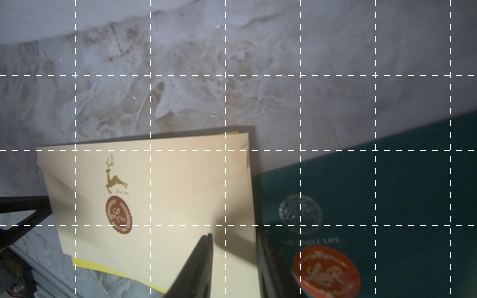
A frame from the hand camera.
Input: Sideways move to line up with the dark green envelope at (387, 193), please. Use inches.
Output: Right 2.5 inches
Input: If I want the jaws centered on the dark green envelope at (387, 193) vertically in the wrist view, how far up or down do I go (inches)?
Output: Up 1.6 inches
